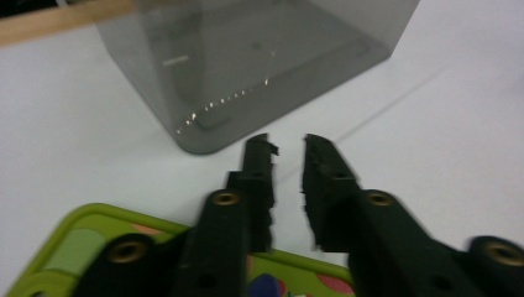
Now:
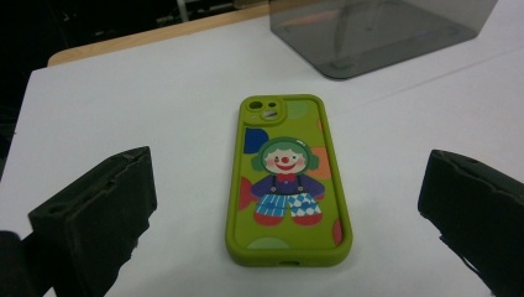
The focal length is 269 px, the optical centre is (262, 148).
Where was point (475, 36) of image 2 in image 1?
[388, 56]
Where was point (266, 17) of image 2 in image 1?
[107, 24]
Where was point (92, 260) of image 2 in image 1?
on the gripper
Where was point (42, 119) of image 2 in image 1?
out of view
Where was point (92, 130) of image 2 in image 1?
out of view
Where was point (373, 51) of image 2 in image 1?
[252, 107]
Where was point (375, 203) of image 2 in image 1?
out of view
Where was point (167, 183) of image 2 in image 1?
out of view
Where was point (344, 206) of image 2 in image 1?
out of view
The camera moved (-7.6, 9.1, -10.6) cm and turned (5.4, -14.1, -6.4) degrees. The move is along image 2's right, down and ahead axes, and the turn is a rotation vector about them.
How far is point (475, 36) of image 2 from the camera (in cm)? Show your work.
Same point in image 1: (388, 56)
Lens distortion: small
Without the rotation = (388, 56) rotated by (-5.4, 14.1, 6.4) degrees = (486, 91)
Disparity in y = 91 - 36 = 55 px
Pixels from centre = 91 - 148 = -57 px
Depth = (focal length * move down - pixels from centre * move ahead) / disparity = (269 * 9.1 - (-57) * (-10.6)) / 55 = (2447.9 - 604.2) / 55 = 1843.7 / 55 = 33.5 cm
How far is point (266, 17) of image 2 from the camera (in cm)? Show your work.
Same point in image 1: (107, 24)
Lens distortion: small
Without the rotation = (107, 24) rotated by (-5.4, 14.1, 6.4) degrees = (201, 53)
Disparity in x = 201 - 266 = -65 px
Pixels from centre = 201 - 262 = -61 px
Depth = (focal length * move right - pixels from centre * move ahead) / disparity = (269 * (-7.6) - (-61) * (-10.6)) / (-65) = (-2044.4 - 646.6) / (-65) = -2691 / (-65) = 41.4 cm
